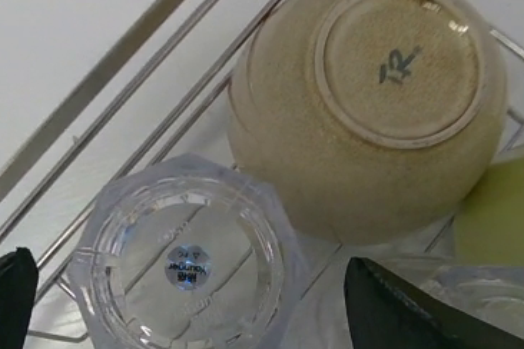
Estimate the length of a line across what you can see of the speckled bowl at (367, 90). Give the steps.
Real span ≈ 9.8 cm
Opposite edges: (277, 10), (463, 196)
Span in the image = √((463 − 277)² + (196 − 10)²) = 263 px
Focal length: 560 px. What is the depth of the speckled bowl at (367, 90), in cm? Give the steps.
Distance from the camera = focal length × real span / span in the image = 560 × 9.8 / 263 = 20.9 cm
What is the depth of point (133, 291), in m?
0.156
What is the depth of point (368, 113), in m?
0.189
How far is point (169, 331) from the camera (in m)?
0.155
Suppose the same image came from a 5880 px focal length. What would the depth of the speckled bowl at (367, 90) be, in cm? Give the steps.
Distance from the camera = focal length × real span / span in the image = 5880 × 9.8 / 263 = 219.1 cm
